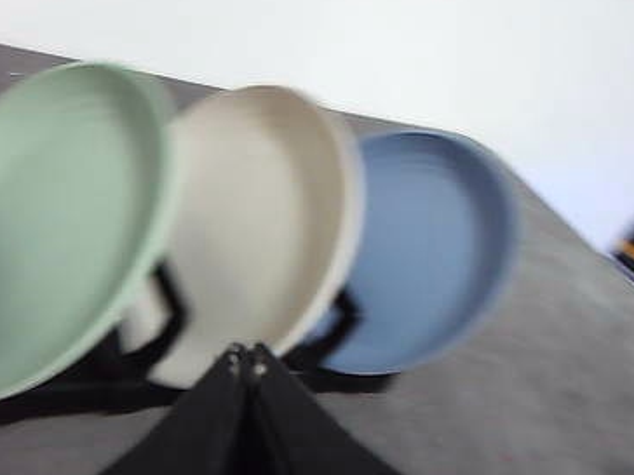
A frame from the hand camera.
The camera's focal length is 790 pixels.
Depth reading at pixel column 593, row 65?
1214 mm

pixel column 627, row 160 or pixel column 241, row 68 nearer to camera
pixel column 241, row 68

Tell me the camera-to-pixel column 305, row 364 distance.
557 mm

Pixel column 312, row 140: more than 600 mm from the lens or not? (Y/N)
N

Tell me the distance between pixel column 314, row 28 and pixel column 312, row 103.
454 mm

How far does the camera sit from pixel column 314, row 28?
916 mm

